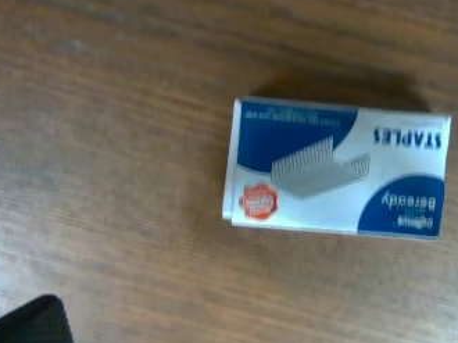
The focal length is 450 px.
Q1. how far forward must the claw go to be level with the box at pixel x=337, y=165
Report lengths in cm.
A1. 2.4 centimeters

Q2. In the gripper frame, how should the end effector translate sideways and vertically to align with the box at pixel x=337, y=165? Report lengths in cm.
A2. 1.1 centimeters to the right, 2.3 centimeters up

